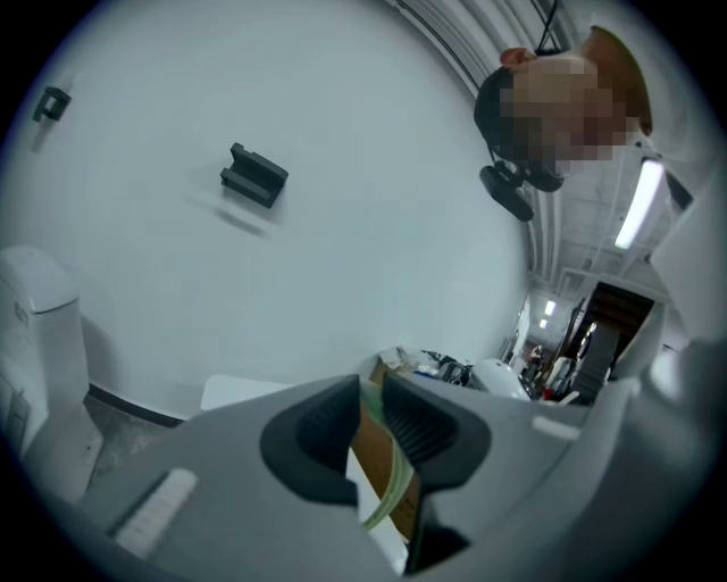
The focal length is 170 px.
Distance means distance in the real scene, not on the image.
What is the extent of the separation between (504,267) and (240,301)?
2.29 metres

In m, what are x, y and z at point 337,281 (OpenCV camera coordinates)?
(-0.116, -0.040, 0.651)

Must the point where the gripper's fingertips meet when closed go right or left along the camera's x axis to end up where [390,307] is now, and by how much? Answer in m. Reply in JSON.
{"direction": "right", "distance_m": 0.100}

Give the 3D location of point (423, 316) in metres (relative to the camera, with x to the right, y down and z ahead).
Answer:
(0.328, 0.149, 0.983)

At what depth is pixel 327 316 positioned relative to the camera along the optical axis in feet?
2.19

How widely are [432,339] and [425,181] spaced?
96.6cm

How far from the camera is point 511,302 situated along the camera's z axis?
216.2 centimetres

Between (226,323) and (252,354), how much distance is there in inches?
5.98

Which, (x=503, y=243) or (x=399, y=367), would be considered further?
(x=503, y=243)

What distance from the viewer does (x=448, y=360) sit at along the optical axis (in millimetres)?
924

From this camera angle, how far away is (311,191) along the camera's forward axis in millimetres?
512

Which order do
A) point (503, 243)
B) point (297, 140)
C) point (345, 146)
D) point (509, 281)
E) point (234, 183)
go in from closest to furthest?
point (234, 183), point (297, 140), point (345, 146), point (503, 243), point (509, 281)

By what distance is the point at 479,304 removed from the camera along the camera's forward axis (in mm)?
1414

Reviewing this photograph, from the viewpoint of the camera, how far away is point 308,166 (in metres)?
0.48

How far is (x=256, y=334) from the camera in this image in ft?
1.77

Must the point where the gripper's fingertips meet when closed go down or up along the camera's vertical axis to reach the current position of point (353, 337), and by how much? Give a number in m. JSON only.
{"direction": "down", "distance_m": 0.155}

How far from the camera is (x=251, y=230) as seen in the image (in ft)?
1.49

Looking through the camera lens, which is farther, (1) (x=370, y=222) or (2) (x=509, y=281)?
(2) (x=509, y=281)

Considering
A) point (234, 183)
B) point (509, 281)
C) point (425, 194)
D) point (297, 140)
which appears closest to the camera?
point (234, 183)

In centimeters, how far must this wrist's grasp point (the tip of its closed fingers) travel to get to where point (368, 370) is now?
85.0

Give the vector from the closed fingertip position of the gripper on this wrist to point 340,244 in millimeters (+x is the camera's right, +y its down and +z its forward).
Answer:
(-111, -227, 506)

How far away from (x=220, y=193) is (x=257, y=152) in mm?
169

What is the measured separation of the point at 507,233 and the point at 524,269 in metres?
1.46

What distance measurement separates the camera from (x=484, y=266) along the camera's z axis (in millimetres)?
1292

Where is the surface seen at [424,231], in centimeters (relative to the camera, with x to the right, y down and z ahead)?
(28.3, -30.4, 81.1)

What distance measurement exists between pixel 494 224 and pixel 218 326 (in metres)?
1.96

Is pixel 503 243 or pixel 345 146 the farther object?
pixel 503 243
